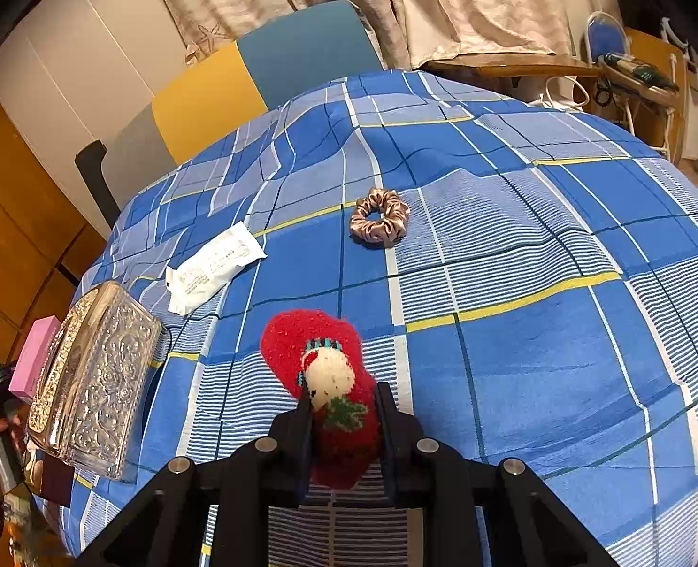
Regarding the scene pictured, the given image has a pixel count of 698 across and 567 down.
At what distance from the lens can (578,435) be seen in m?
0.093

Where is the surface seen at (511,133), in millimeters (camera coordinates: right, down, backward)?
(205, -197, -290)

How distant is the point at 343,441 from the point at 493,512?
0.055m

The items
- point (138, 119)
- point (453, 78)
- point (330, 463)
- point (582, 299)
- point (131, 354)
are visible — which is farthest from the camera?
point (138, 119)

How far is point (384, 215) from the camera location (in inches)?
9.84

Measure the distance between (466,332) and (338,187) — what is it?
9.18 inches

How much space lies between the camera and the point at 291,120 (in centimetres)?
49.2

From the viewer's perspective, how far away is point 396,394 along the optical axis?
15.0cm

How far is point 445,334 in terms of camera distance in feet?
0.536

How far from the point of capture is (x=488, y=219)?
0.690 ft

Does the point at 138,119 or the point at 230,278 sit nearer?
the point at 230,278

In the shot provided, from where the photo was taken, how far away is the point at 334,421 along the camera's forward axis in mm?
89

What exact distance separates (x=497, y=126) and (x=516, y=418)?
1.174ft

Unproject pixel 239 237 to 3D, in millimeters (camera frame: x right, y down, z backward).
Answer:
(-122, -53, -305)

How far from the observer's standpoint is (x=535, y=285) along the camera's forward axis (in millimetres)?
159

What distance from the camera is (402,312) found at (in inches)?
7.32

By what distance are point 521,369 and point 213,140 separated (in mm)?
996

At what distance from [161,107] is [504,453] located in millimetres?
1181

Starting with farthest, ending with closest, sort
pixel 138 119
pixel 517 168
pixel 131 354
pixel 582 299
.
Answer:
pixel 138 119 > pixel 517 168 > pixel 131 354 > pixel 582 299

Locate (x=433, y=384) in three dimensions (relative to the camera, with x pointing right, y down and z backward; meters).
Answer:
(0.047, 0.054, -0.146)

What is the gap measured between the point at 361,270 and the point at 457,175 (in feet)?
0.452

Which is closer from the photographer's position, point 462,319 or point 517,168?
point 462,319

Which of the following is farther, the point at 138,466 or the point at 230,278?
the point at 230,278
